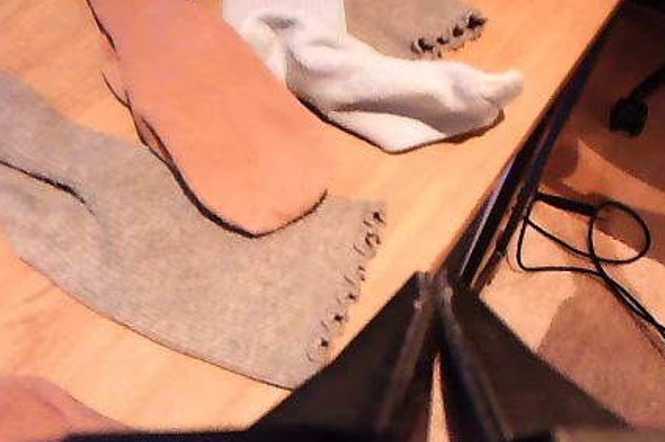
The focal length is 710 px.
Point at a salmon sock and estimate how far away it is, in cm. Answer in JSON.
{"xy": [243, 144], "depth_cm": 30.8}
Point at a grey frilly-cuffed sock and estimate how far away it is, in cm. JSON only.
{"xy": [93, 212], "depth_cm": 29.3}
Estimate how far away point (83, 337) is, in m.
0.263
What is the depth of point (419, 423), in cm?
10.8
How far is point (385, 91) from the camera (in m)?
0.329
